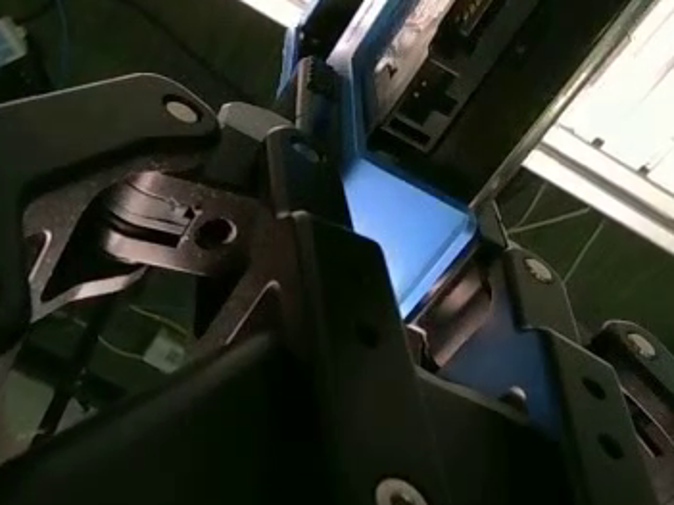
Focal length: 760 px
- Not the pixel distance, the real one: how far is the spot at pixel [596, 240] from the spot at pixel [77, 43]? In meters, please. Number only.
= 1.08
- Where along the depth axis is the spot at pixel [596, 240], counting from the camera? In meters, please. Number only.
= 1.57
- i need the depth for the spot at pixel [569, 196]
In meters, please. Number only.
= 1.50
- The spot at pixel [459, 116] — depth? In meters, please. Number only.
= 0.13
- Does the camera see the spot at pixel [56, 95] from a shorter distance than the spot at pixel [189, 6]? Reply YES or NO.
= YES
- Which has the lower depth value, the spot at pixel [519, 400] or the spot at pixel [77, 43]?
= spot at pixel [519, 400]
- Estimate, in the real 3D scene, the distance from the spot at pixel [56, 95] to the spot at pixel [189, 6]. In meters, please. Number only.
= 1.27
